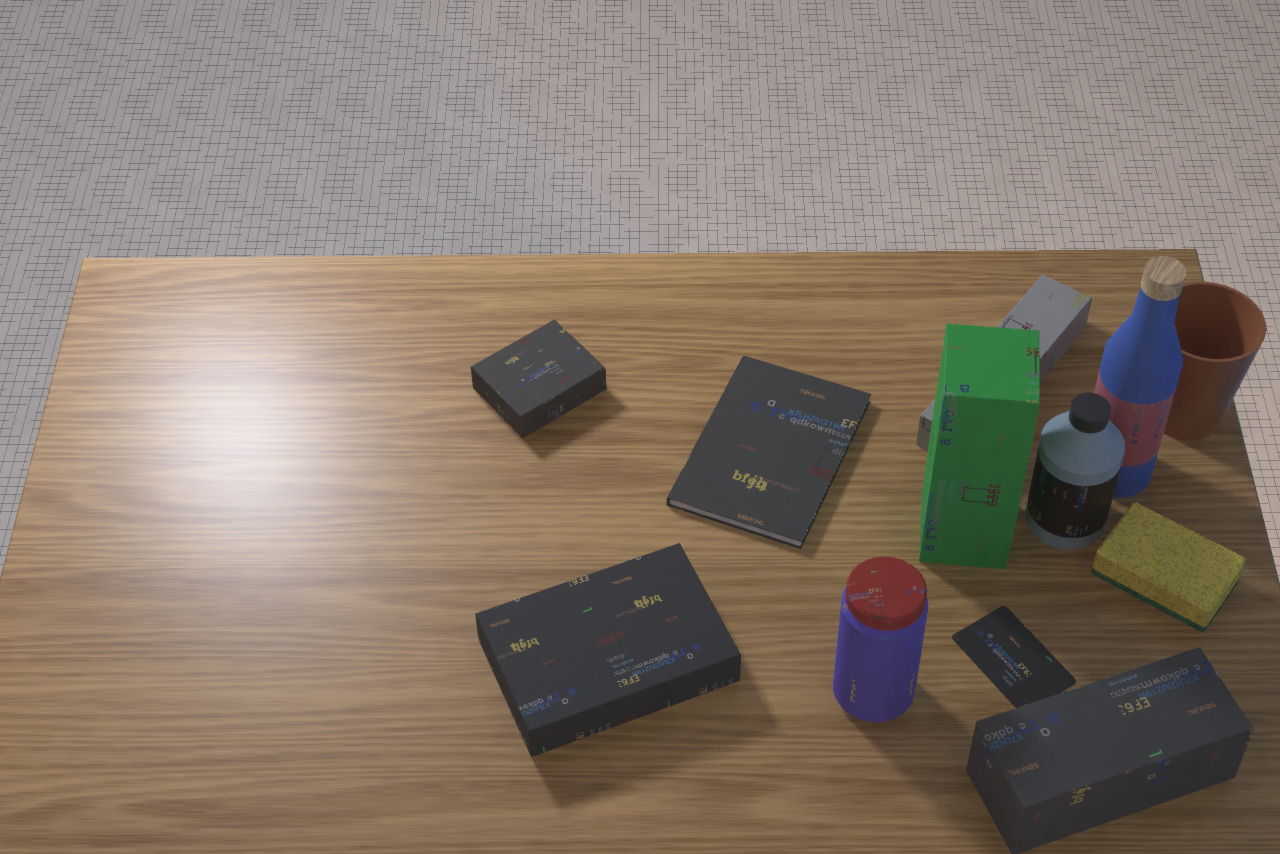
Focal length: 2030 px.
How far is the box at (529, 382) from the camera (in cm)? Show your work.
True span ≈ 9.4 cm
Edge pixels: (491, 405), (585, 350)
Span in pixels = √((585 − 491)² + (405 − 350)²) = 109 px
Depth = focal length × true span / span in pixels = 2030 × 9.4 / 109 = 175.1 cm
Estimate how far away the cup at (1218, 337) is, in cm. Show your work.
True span ≈ 12.4 cm
Edge pixels: (1210, 434), (1223, 285)
Span in pixels = √((1223 − 1210)² + (434 − 285)²) = 150 px
Depth = focal length × true span / span in pixels = 2030 × 12.4 / 150 = 167.8 cm
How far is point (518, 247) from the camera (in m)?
3.05
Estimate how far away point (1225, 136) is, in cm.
319.0
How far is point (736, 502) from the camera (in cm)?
164.5
